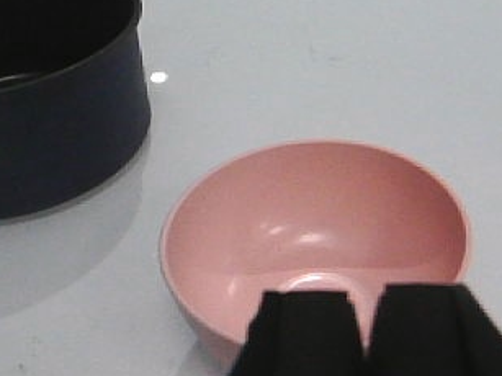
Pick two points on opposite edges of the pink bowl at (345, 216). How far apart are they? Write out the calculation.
Real size ≈ 13.4 cm
Opposite edges: (162, 267), (466, 220)
Size in pixels = √((466 − 162)² + (267 − 220)²) = 308 px
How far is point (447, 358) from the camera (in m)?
0.104
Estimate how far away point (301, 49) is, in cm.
60.3
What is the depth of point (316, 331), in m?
0.106
